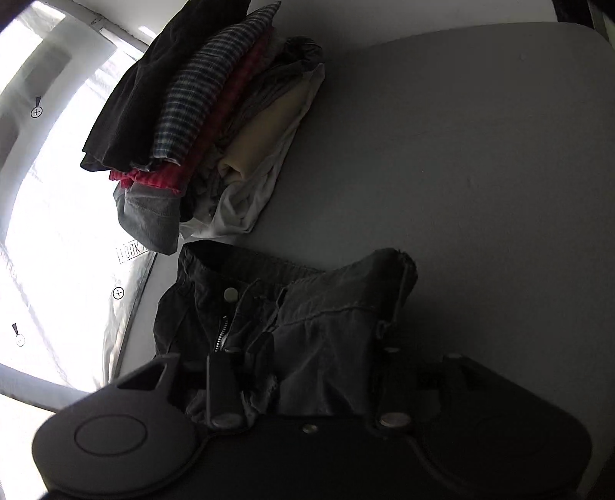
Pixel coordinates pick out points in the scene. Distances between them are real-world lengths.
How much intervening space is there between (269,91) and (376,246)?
25.1 centimetres

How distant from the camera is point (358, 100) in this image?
0.30m

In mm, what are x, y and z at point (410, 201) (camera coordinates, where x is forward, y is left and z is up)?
(210, -75, 48)

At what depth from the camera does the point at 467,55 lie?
0.21 m

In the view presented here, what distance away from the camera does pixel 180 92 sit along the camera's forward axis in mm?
229

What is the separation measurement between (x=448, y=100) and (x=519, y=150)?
9.3cm

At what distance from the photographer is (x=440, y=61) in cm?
23.7

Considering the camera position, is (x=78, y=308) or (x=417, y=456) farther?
(x=78, y=308)

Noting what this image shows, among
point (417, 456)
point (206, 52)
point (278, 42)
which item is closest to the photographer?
point (417, 456)

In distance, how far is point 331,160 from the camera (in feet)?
0.95

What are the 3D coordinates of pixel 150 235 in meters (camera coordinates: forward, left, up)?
(0.297, 0.194, 0.033)

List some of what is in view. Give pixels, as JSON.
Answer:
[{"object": "bunched waist cloth", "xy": [327, 326]}]

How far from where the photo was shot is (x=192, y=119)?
0.791 ft

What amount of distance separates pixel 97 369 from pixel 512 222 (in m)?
0.81

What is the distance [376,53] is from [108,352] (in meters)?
0.78

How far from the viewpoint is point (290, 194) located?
12.44 inches

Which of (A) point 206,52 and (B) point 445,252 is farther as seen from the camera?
(A) point 206,52

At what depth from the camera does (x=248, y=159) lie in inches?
11.98
